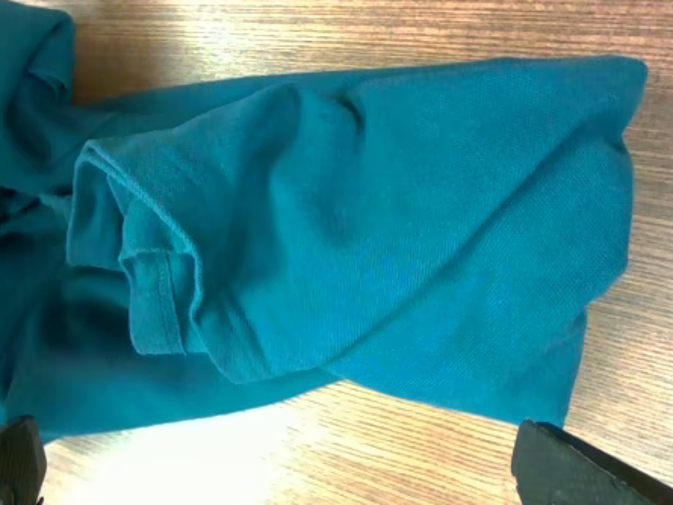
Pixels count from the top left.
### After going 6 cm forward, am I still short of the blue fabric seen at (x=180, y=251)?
yes

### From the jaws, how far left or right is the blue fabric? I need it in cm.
4.5 cm to the left

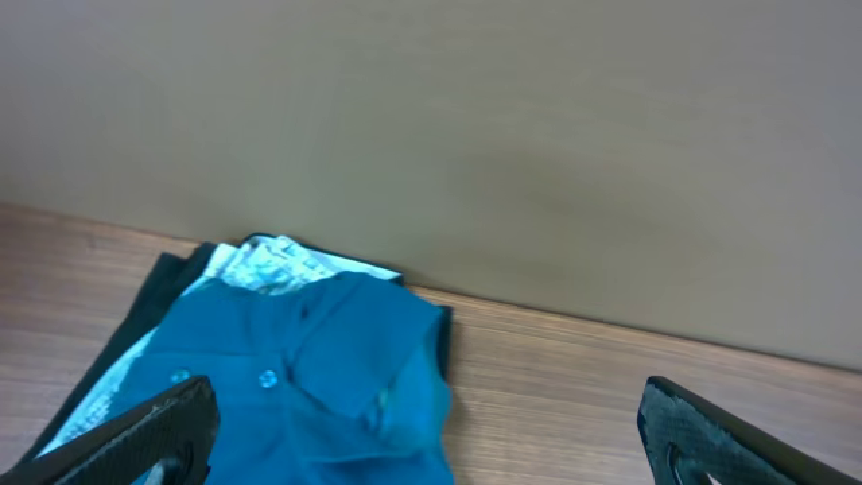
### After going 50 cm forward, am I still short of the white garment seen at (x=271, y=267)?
no

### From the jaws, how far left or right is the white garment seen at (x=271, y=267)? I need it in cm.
14.4 cm to the left

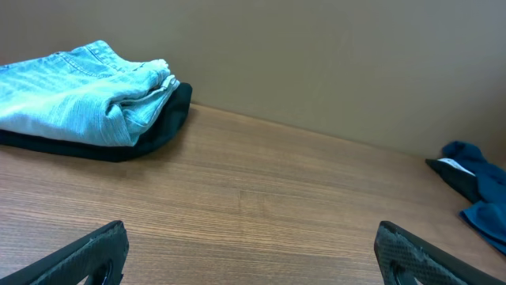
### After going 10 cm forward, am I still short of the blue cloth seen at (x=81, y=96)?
yes

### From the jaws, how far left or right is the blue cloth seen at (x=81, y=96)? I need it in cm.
20.1 cm to the left

